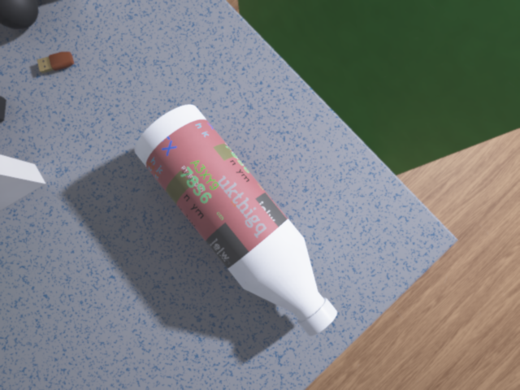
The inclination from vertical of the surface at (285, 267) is 63 degrees.
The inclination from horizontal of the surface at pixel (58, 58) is 1 degree.
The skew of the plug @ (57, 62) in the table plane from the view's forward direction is 76 degrees.
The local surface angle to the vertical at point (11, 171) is 0 degrees.
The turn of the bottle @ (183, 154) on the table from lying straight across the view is 51 degrees.
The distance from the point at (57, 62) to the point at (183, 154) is 0.17 m.
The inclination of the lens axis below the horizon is 85 degrees.
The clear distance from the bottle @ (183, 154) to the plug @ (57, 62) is 0.12 m.
